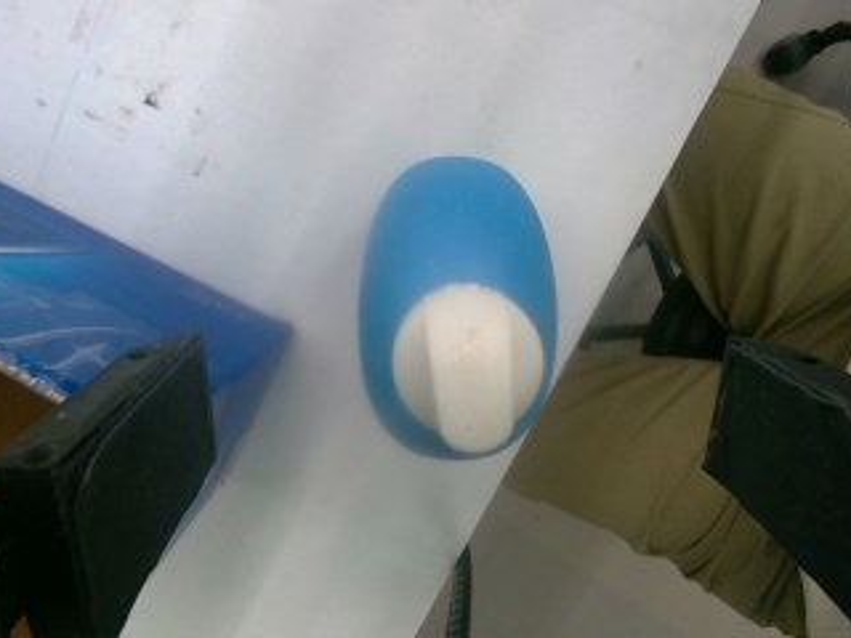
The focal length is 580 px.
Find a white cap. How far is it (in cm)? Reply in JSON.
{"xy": [466, 365], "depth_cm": 11.6}
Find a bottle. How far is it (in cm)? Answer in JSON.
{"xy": [456, 267], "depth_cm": 13.1}
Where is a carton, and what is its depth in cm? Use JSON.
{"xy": [11, 293], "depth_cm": 18.4}
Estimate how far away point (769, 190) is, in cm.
41.5
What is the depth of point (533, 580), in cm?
101.8
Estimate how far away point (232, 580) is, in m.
0.342
